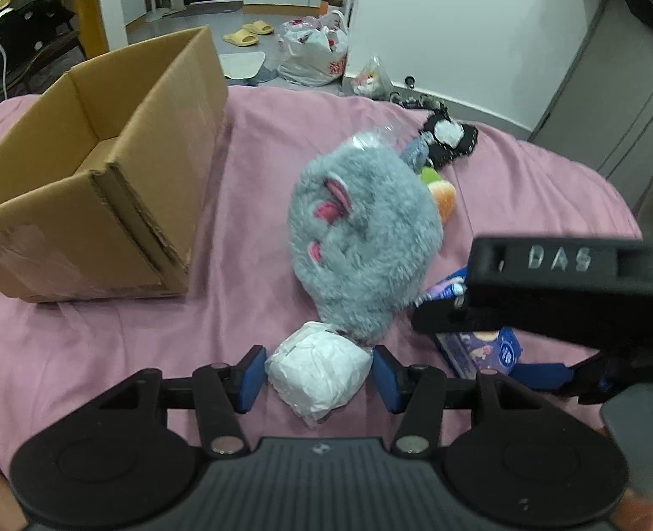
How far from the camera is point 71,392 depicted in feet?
0.43

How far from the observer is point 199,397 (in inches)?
3.07

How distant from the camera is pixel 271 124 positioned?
27.1 centimetres

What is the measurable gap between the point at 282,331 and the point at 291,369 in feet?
0.15

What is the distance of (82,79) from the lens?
18.8cm

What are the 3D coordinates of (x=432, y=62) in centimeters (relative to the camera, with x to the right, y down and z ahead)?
(41.8, -79.9, 100.2)

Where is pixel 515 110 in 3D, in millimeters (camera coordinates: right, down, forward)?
(837, -694, 1094)

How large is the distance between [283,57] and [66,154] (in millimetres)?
1154

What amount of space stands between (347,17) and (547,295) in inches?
57.59

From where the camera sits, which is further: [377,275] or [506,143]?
[506,143]

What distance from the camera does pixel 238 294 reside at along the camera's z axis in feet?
0.61

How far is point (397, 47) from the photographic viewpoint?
977mm

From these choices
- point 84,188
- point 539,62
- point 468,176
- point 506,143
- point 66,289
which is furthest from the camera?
point 539,62

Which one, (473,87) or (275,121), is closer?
(275,121)

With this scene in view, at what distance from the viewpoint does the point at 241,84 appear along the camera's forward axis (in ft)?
3.62

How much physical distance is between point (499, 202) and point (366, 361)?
20.5cm

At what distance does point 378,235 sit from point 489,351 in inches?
3.62

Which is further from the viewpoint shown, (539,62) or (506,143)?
(539,62)

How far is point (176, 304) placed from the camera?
0.17 meters

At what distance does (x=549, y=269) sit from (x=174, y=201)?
0.502 feet

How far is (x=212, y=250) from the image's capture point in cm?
20.0

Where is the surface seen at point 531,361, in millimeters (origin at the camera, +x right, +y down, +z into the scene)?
(143, 65, 179)

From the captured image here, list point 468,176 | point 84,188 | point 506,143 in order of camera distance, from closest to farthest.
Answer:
point 84,188 < point 468,176 < point 506,143
